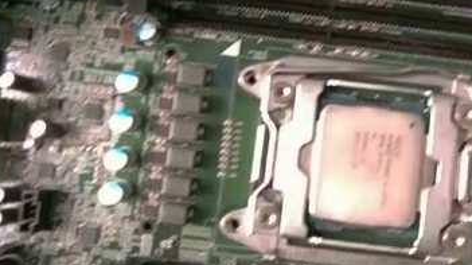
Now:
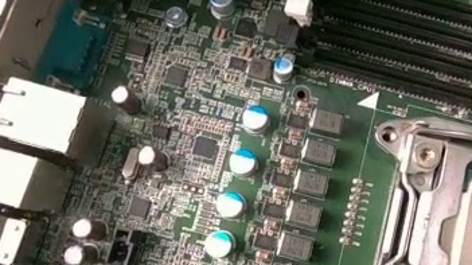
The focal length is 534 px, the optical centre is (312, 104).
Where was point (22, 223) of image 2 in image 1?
out of view
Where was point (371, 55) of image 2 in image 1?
[230, 7]
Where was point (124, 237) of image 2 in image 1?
[32, 198]
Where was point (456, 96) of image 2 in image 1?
[310, 33]
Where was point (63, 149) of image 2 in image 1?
out of view
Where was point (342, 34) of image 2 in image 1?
out of view
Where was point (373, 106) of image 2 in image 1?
[236, 54]
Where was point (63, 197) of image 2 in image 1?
out of view
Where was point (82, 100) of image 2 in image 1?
out of view
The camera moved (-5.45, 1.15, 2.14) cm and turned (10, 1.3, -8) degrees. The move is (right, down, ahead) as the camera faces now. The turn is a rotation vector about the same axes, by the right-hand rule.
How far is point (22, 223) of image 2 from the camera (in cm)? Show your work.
Match in image 1: out of view, so can't triangulate
Estimated depth ≈ 15.3 cm
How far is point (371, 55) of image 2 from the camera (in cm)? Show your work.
Match in image 1: (230, 7)
Lens distortion: small
Corrected for the turn = (230, 7) rotated by (-10, -1.3, 8) degrees = (227, 90)
Parallax in x = 227 - 371 = -144 px
Pixels from centre = 227 - 312 = -85 px
Depth = (focal length · move right - pixels from centre · move ahead) / parallax = (534 · (-5.45) - (-85) · 2.14) / (-144) = (-2910.3 - (-181.9)) / (-144) = -2728.4 / (-144) = 18.9 cm
